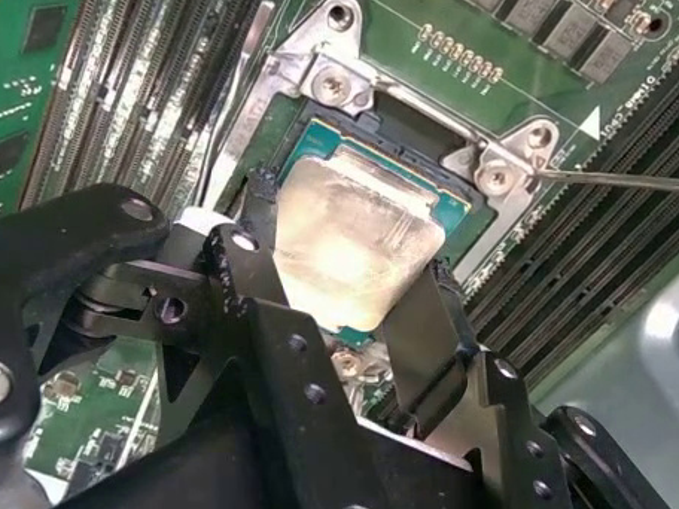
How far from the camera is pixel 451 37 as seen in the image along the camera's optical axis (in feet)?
0.438

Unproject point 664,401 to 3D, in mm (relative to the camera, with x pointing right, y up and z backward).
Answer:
(87, -40, -161)

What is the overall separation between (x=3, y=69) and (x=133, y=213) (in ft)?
0.124

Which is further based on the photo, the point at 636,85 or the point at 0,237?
the point at 636,85

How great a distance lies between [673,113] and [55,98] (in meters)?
0.144

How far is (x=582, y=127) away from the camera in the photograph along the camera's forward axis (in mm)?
146

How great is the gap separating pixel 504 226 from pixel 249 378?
0.321 ft

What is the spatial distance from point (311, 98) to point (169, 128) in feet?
0.114

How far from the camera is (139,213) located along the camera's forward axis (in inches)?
4.05

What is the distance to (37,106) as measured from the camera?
127 mm

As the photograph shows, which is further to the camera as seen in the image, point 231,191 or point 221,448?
point 231,191

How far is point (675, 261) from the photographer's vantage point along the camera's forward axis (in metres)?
0.168

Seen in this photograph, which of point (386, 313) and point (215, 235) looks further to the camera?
point (386, 313)

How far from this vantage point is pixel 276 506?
6.5cm

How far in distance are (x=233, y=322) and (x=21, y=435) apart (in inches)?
1.52

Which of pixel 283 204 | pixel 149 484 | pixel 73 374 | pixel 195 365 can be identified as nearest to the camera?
pixel 149 484

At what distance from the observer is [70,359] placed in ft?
0.302

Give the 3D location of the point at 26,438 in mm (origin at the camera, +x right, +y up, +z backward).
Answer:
(-33, -19, -59)

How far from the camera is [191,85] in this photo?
0.442ft

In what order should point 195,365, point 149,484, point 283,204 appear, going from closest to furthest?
point 149,484, point 195,365, point 283,204

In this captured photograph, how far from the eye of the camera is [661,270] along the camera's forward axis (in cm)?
16.9

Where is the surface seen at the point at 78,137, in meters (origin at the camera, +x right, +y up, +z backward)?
(-0.062, 0.028, -0.138)
